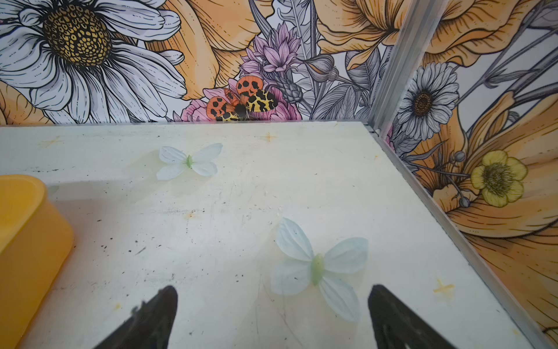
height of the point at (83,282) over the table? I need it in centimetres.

0.0 centimeters

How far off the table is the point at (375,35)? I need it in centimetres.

13.2 centimeters

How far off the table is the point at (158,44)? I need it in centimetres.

11.5 centimeters

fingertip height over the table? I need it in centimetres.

9.6 centimeters

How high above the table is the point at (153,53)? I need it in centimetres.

10.3 centimeters

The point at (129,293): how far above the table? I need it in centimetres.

0.0 centimeters

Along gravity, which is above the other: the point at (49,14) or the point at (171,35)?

The point at (49,14)

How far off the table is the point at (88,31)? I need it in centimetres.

13.1 centimeters

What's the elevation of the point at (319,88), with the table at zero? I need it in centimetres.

4.6 centimeters

